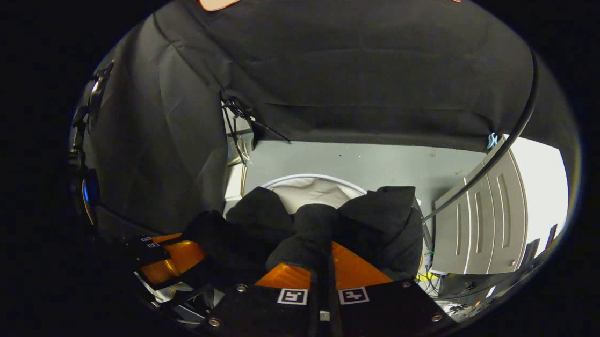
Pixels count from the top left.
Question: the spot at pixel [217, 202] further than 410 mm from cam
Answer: yep

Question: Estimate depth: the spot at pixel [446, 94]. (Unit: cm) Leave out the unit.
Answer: 55

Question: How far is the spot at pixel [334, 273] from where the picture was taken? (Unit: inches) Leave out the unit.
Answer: 4

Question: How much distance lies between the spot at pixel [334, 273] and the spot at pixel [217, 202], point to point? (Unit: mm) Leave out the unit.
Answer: 1046

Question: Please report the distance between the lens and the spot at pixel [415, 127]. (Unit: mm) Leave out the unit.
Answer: 848

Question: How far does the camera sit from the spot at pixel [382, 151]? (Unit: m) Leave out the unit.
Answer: 0.99

